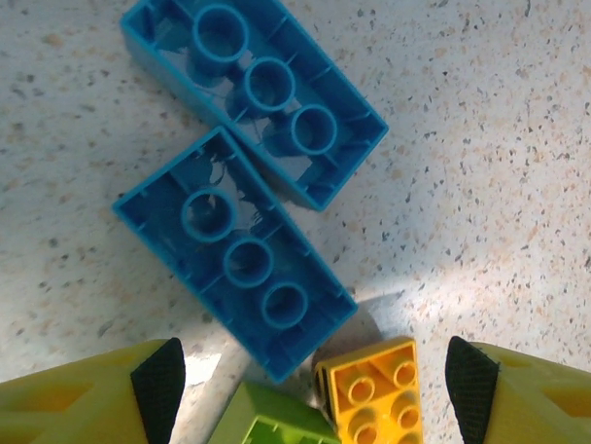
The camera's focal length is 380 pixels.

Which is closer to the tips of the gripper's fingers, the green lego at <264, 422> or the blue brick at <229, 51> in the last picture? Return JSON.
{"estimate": "green lego"}
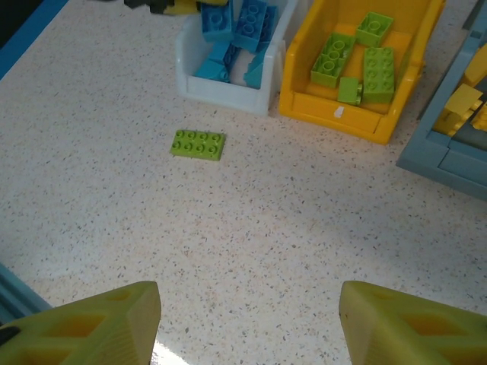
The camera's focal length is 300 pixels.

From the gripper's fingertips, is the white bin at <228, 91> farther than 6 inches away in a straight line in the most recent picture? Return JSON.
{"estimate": true}
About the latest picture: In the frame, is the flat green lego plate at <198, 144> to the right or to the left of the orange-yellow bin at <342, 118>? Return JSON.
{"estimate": "left"}
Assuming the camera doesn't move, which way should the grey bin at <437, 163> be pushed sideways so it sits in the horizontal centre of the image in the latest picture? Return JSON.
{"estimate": "left"}
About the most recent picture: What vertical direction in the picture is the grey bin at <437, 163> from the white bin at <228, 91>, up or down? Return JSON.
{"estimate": "down"}
